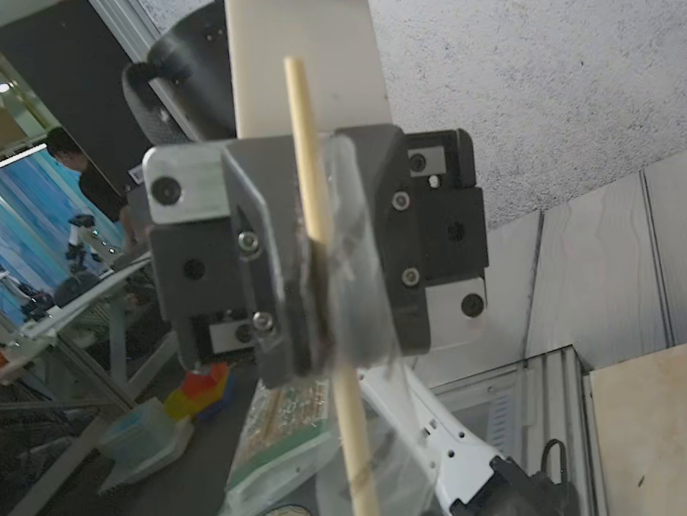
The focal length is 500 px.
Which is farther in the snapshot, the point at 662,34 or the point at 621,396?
the point at 621,396

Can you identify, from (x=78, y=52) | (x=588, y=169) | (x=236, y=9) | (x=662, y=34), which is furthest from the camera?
(x=78, y=52)

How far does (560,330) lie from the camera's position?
2.119 ft

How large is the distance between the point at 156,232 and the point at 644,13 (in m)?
0.486

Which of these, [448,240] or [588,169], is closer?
[448,240]

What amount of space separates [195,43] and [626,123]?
45.1 cm

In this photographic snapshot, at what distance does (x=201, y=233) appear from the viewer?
6.22 inches

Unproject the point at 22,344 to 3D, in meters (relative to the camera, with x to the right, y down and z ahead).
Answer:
(-1.332, 0.339, 2.681)

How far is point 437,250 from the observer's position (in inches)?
6.05

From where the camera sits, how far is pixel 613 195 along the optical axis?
0.528 m

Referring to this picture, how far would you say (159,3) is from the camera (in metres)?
0.605

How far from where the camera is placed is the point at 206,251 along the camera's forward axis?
159 millimetres

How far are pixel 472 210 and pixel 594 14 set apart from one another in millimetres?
414

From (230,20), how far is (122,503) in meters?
2.690

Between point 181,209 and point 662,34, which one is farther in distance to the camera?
point 662,34

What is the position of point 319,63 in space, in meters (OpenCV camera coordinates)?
(-0.005, -0.052, 0.149)

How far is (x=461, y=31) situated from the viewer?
0.499 m

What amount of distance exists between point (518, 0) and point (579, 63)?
8.7 centimetres

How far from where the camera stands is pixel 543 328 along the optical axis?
2.152 feet

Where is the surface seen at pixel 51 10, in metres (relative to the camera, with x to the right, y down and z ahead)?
(-0.328, -0.276, 0.694)

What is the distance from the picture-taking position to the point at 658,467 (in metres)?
0.453

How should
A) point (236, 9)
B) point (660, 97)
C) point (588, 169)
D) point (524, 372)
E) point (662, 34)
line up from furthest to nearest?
point (524, 372)
point (588, 169)
point (660, 97)
point (662, 34)
point (236, 9)
